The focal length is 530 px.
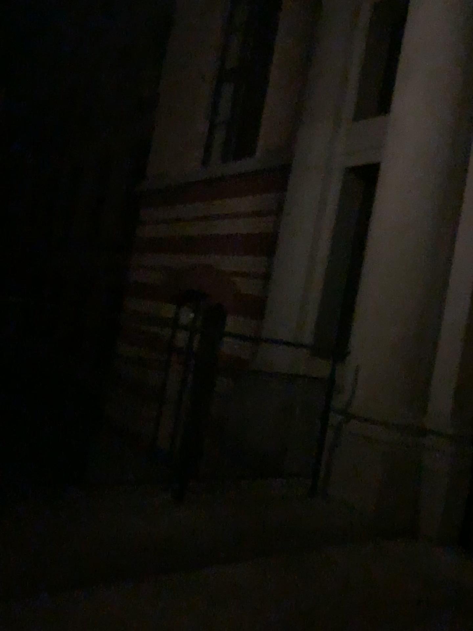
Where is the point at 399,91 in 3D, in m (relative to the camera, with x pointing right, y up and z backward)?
(1.21, 1.61, -3.94)

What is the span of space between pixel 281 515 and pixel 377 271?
1.84 m

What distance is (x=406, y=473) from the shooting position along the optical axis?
3.61 m

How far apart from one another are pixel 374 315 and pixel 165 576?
7.50ft

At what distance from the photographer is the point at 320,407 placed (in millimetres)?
3727

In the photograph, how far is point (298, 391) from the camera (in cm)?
357

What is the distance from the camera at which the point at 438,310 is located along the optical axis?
3861 millimetres

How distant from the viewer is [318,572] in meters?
2.76

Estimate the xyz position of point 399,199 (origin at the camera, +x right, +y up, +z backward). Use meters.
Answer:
(1.18, 0.78, -3.82)

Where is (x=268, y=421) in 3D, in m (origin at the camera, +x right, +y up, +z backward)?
(0.21, -0.73, -3.44)

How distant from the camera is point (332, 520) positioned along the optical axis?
3291 mm

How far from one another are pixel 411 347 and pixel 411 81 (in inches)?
76.6

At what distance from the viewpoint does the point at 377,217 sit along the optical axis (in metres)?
3.94

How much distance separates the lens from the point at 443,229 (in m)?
3.78

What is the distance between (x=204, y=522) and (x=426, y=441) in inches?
66.0

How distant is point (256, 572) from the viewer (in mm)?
2643
